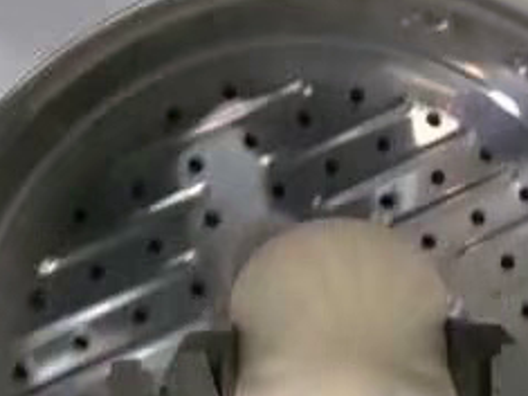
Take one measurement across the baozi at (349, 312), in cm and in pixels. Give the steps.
True size ≈ 6.8 cm
Edges: (232, 315), (450, 310)
Size in pixels = √((450 − 232)² + (315 − 310)²) = 218 px
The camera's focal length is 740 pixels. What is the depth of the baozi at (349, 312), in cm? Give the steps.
Depth = focal length × true size ÷ size in pixels = 740 × 6.8 ÷ 218 = 23.1 cm
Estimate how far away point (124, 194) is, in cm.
30.1
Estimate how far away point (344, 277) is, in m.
0.227
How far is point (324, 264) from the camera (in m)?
0.229
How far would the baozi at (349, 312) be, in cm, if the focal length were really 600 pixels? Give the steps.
Depth = focal length × true size ÷ size in pixels = 600 × 6.8 ÷ 218 = 18.7 cm
